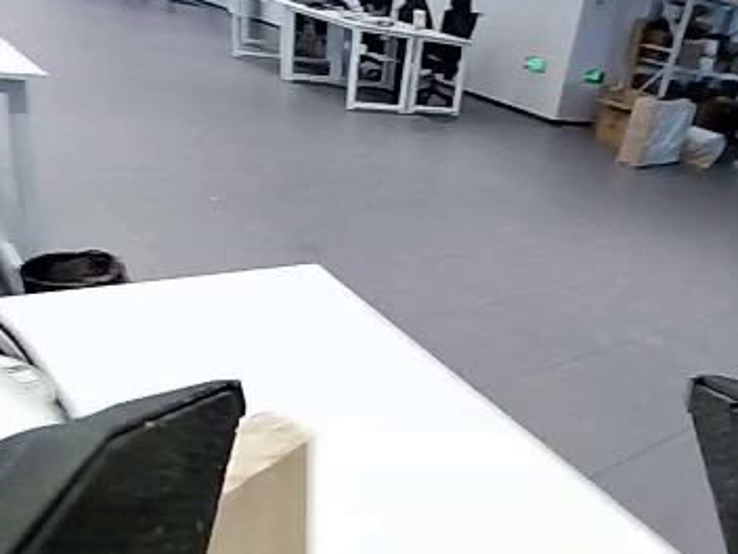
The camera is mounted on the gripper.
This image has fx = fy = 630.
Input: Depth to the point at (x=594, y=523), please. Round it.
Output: It's 0.47 m away.
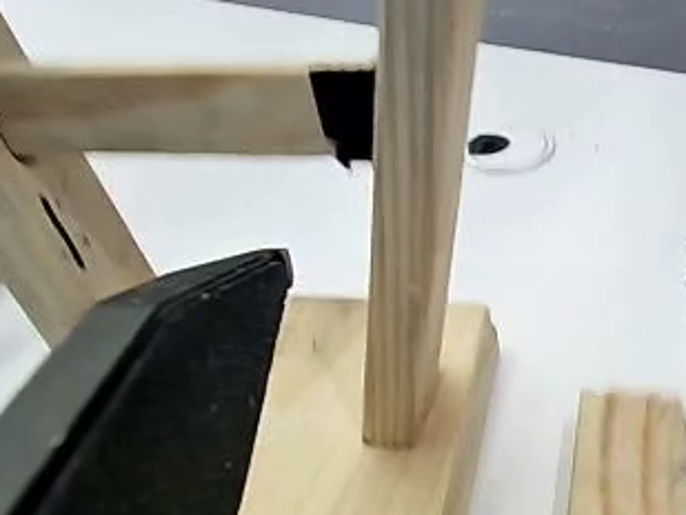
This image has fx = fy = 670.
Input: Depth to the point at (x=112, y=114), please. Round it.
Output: It's 0.19 m away.
